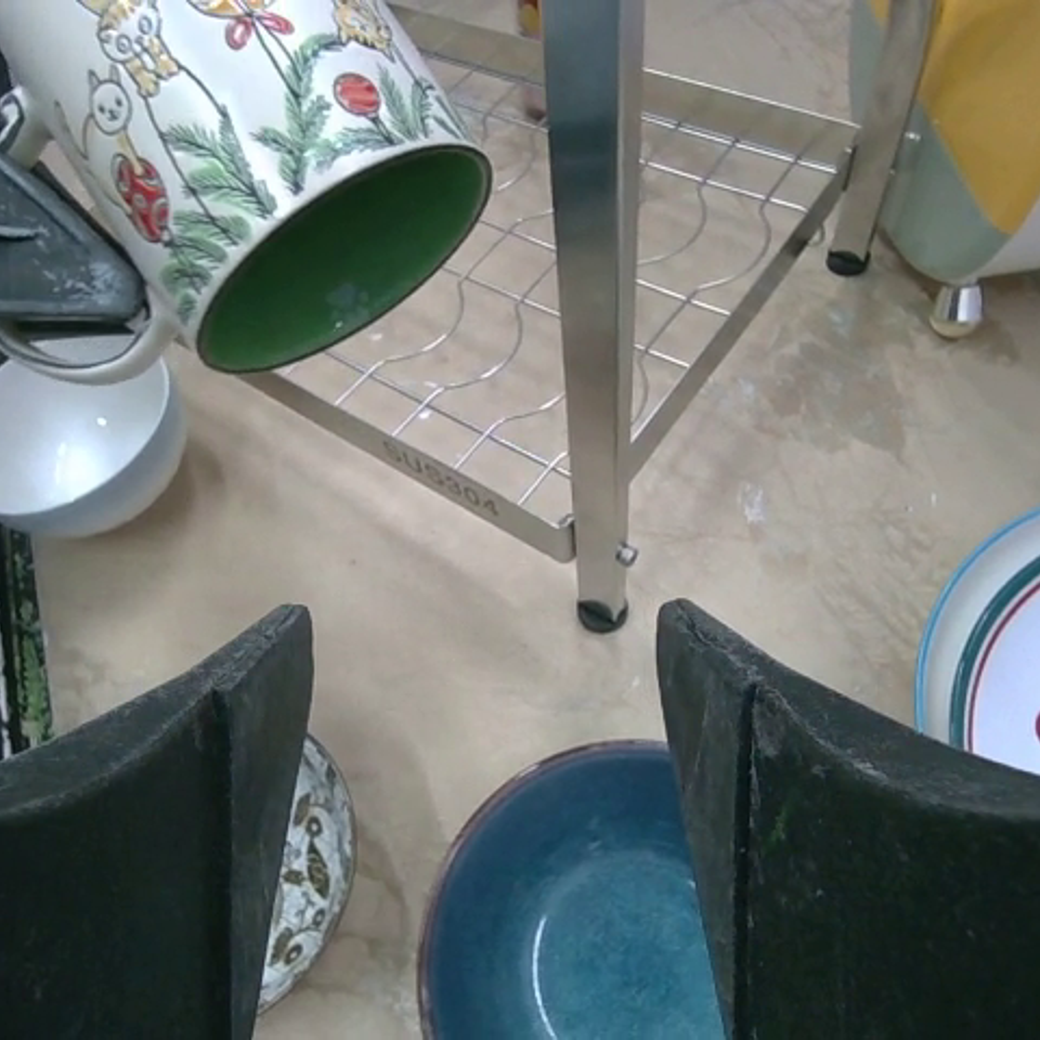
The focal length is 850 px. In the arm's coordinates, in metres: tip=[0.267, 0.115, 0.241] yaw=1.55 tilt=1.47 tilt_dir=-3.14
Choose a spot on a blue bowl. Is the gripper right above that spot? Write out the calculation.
Blue bowl: at (562, 921)
Spot straight below the gripper: (572, 867)
Error right in the image ≈ -0.006 m
Error up in the image ≈ -0.017 m
Image right, in the arm's axes = (cos(yaw), sin(yaw)) = (cos(1.55), sin(1.55)) = (0.021, 1.000)
Image up, in the arm's axes = (-sin(yaw), cos(yaw)) = (-1.000, 0.021)
Move = error right × image right + error up × image up = -0.006 × (0.021, 1.000) + (-0.017) × (-1.000, 0.021) = (0.017, -0.006) m
Goal = tip + move = (0.267, 0.115) + (0.017, -0.006) = (0.284, 0.109) m
Distance to move = √(0.017² + (-0.006)²) = 0.018 m
Lined up (within 0.02 m)? 0.018 < 0.02, so yes
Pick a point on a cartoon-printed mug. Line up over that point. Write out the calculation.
Cartoon-printed mug: at (278, 161)
Spot straight below the gripper: (572, 867)
Error right in the image ≈ -0.046 m
Error up in the image ≈ 0.116 m
Image right, in the arm's axes = (cos(yaw), sin(yaw)) = (cos(1.55), sin(1.55)) = (0.021, 1.000)
Image up, in the arm's axes = (-sin(yaw), cos(yaw)) = (-1.000, 0.021)
Move = error right × image right + error up × image up = -0.046 × (0.021, 1.000) + 0.116 × (-1.000, 0.021) = (-0.117, -0.044) m
Goal = tip + move = (0.267, 0.115) + (-0.117, -0.044) = (0.150, 0.071) m
Distance to move = √((-0.117)² + (-0.044)²) = 0.125 m
Lined up before moving (within 0.02 m)? 0.125 ≥ 0.02, so no
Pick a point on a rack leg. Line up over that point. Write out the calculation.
Rack leg: at (594, 37)
Spot straight below the gripper: (572, 867)
Error right in the image ≈ 0.029 m
Error up in the image ≈ 0.106 m
Image right, in the arm's axes = (cos(yaw), sin(yaw)) = (cos(1.55), sin(1.55)) = (0.021, 1.000)
Image up, in the arm's axes = (-sin(yaw), cos(yaw)) = (-1.000, 0.021)
Move = error right × image right + error up × image up = 0.029 × (0.021, 1.000) + 0.106 × (-1.000, 0.021) = (-0.105, 0.031) m
Goal = tip + move = (0.267, 0.115) + (-0.105, 0.031) = (0.162, 0.146) m
Distance to move = √((-0.105)² + 0.031²) = 0.109 m
Lined up before moving (within 0.02 m)? 0.109 ≥ 0.02, so no
